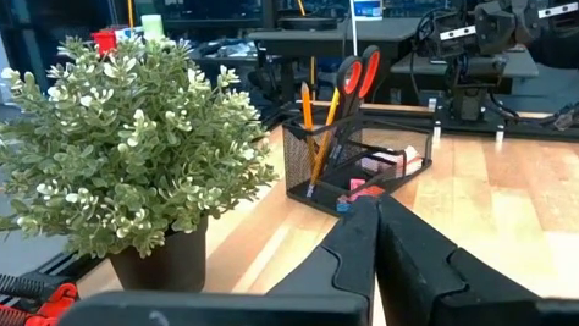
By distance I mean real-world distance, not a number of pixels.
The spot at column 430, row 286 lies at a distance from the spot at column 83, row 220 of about 23.5 centimetres.
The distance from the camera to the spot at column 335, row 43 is 103.1 centimetres.
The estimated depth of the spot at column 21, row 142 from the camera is 26.2 centimetres.
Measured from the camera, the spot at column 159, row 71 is 27.0 centimetres away.
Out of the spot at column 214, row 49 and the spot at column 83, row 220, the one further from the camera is the spot at column 214, row 49.
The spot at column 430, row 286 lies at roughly 6.0 centimetres from the camera.
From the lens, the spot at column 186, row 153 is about 27.5 centimetres away.
